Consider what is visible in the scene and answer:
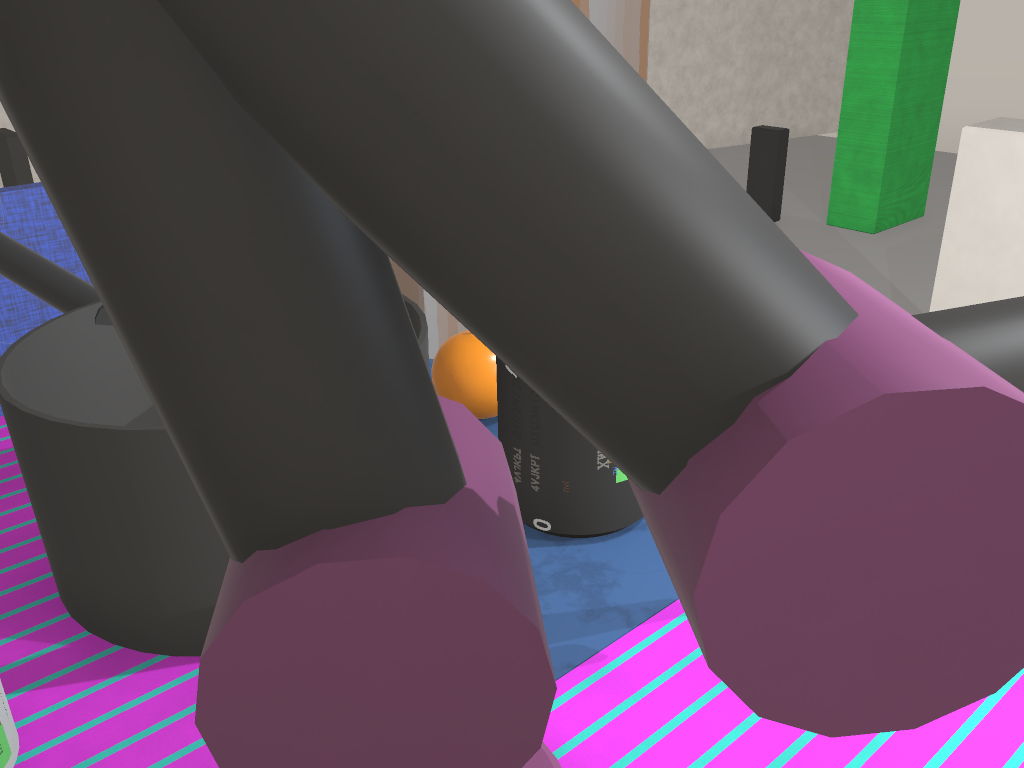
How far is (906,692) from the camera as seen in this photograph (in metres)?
0.196

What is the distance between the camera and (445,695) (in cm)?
21.7

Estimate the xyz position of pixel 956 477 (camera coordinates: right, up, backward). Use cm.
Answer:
(8.4, -1.8, -17.4)

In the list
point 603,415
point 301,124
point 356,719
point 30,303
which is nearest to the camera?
point 301,124

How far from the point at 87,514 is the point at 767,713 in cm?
30.1

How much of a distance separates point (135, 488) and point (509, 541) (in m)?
0.204

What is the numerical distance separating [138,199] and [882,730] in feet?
0.619

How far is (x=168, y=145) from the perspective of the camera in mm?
173

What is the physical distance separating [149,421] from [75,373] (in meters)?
0.059

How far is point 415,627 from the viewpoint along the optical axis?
0.682 feet

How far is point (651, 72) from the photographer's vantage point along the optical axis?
175.45 inches

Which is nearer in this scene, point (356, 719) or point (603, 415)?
point (603, 415)

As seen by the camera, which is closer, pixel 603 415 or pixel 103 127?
pixel 103 127

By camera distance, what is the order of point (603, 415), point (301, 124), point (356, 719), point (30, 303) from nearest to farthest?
point (301, 124) → point (603, 415) → point (356, 719) → point (30, 303)

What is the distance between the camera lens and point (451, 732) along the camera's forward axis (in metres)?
0.222

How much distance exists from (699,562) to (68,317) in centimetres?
41.2

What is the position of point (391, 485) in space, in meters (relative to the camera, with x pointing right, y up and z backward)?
(-0.028, -0.023, -0.214)

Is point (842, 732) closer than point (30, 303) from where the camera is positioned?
Yes

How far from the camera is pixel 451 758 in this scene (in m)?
0.225

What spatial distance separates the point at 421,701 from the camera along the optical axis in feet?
0.711

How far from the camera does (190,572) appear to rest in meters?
0.391

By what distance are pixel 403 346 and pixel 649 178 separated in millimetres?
73

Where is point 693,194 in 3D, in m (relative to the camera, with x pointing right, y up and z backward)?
(0.035, 0.036, -0.178)
